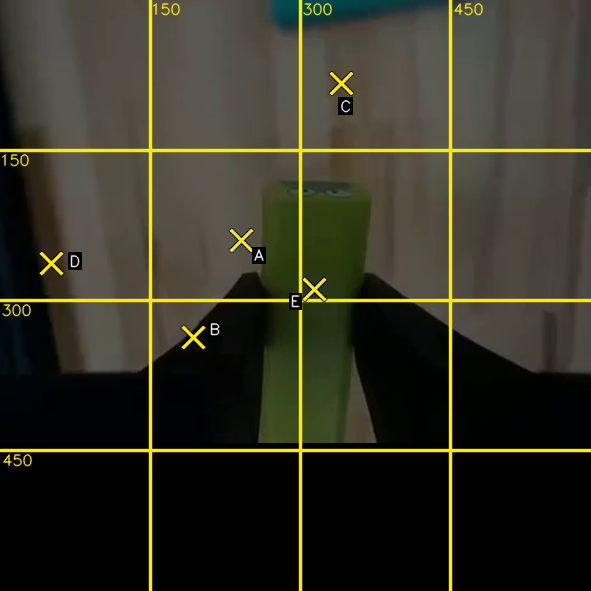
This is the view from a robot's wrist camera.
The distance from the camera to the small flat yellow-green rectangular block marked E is 9 cm.
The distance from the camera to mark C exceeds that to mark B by 9 cm.
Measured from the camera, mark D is 20 cm away.
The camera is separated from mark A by 18 cm.
